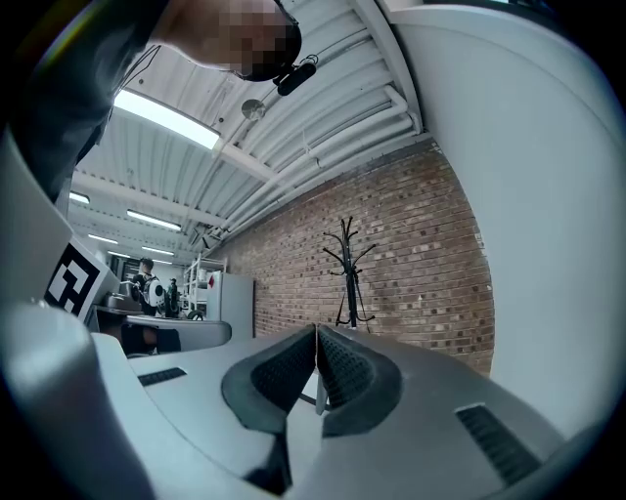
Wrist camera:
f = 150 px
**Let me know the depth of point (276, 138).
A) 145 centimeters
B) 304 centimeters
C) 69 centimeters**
A)

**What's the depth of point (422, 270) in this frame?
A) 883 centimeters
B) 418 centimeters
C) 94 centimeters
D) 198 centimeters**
C)

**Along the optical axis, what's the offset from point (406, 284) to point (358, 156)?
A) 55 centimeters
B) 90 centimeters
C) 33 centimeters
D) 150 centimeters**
C)

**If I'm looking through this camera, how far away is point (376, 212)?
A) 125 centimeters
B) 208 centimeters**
A)

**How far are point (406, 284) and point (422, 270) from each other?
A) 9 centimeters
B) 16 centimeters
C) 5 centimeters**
B)

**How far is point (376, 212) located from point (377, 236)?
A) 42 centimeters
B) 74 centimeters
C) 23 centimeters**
C)

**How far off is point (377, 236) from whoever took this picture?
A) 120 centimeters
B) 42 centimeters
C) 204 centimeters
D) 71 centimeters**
A)

